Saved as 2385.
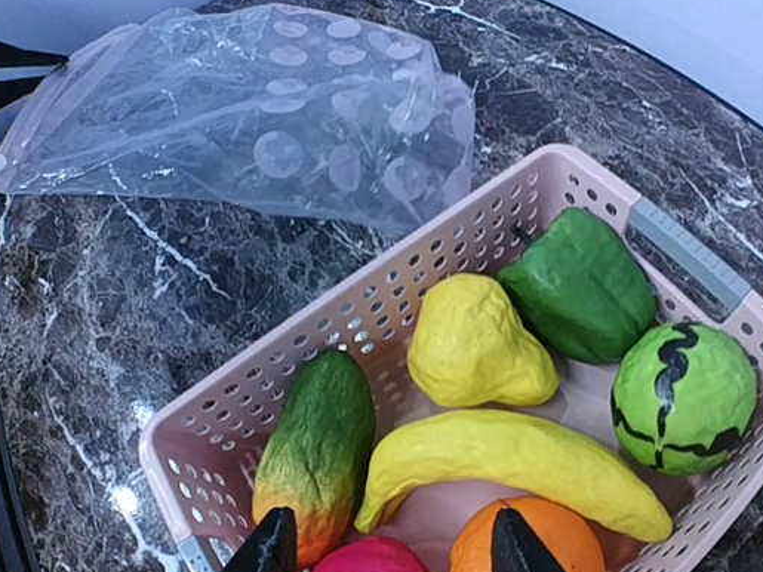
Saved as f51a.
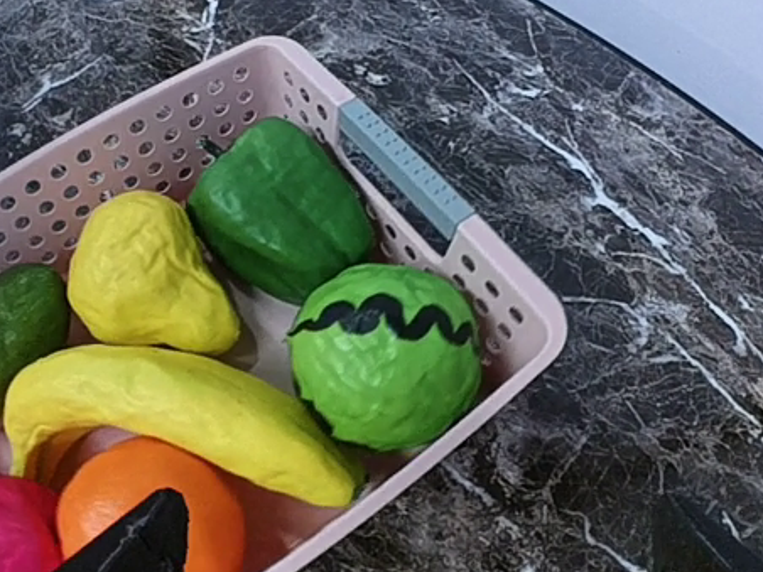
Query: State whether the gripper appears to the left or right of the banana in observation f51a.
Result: right
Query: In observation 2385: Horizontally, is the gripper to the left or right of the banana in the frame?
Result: left
